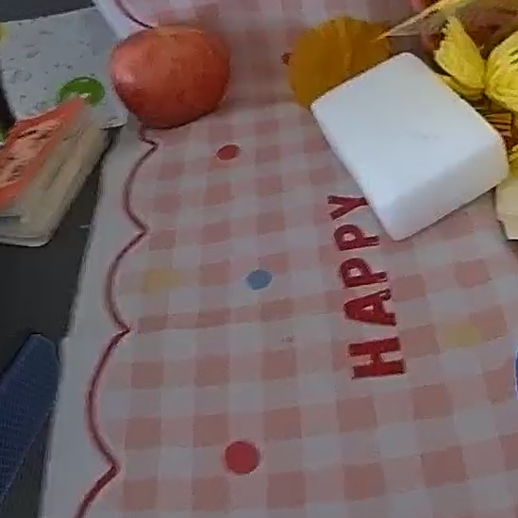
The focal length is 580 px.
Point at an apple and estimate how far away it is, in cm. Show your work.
Location: (171, 75)
Edge pixels: (114, 88), (230, 63)
Size in the image = √((230 − 114)² + (88 − 63)²) = 119 px
Real size ≈ 8.2 cm
Distance = focal length × real size ÷ size in the image = 580 × 8.2 ÷ 119 = 40.0 cm
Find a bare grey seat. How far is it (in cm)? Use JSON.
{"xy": [17, 285], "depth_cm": 30.1}
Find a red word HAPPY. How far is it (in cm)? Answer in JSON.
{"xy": [365, 275], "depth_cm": 27.2}
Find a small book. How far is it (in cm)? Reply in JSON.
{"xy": [35, 167], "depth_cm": 33.2}
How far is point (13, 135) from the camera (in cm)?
38.4
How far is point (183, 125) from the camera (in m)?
0.39
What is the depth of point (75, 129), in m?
0.36
